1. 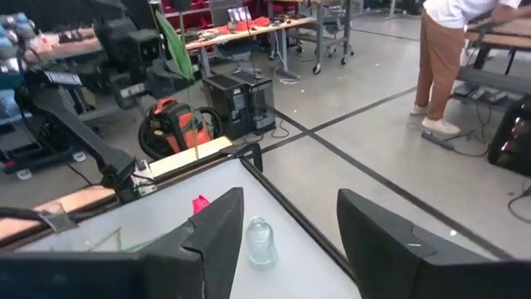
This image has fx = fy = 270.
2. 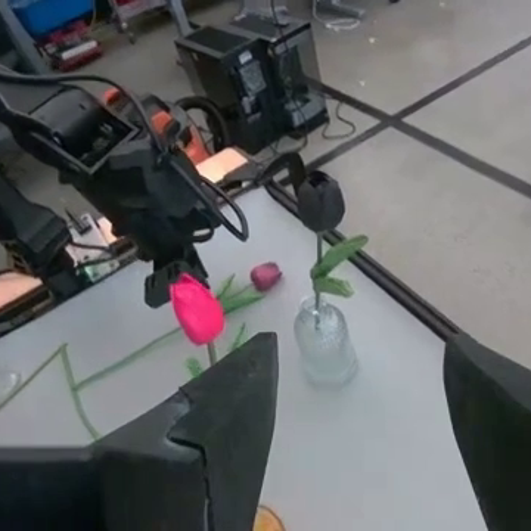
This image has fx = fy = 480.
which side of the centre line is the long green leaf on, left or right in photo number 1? Left.
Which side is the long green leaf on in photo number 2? Right.
